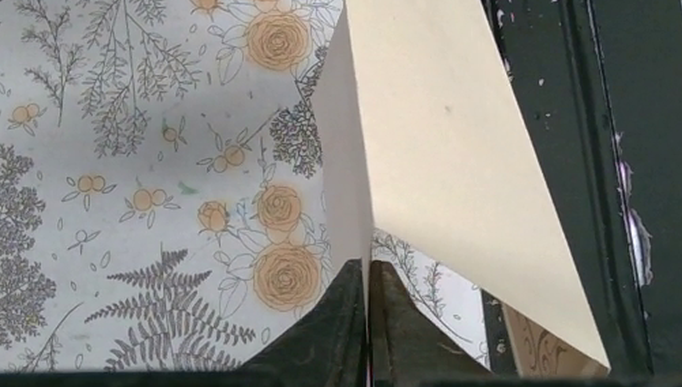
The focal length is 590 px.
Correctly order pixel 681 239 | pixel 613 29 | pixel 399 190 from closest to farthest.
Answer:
pixel 399 190, pixel 681 239, pixel 613 29

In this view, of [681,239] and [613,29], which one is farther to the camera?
[613,29]

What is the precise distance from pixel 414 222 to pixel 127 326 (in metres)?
0.303

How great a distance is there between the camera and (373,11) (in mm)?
126

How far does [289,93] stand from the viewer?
0.366m

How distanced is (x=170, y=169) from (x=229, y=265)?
2.70 inches

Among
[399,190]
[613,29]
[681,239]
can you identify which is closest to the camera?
[399,190]

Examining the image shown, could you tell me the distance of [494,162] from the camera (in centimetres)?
11.6

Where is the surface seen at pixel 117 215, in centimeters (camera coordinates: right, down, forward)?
(-13.3, 1.4, 35.9)

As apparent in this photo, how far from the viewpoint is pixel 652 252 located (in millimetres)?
336

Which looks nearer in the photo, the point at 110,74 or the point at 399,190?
the point at 399,190

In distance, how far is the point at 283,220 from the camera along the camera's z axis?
0.354m

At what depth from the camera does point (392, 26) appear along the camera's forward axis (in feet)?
0.414

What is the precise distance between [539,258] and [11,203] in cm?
34.9

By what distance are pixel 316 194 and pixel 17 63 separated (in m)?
0.205

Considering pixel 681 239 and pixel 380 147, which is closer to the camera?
pixel 380 147

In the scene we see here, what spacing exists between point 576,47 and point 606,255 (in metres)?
0.131

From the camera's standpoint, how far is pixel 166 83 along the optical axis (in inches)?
14.60

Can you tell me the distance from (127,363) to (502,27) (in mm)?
304

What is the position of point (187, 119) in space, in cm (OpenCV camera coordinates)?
(-9.4, -4.6, 36.7)

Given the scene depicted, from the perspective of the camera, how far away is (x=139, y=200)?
0.360 m

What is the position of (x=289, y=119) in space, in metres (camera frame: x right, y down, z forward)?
(-0.031, -0.046, 0.364)

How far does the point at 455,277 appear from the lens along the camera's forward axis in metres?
0.344
